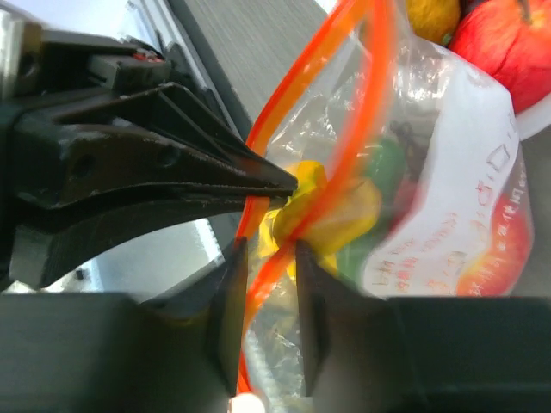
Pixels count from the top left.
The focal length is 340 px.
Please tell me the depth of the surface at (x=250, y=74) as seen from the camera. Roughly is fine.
around 476 millimeters
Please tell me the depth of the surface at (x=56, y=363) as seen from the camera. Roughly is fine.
around 31 millimeters
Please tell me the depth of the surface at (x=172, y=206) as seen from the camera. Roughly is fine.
around 132 millimeters
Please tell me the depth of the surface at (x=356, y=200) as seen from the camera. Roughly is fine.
around 149 millimeters
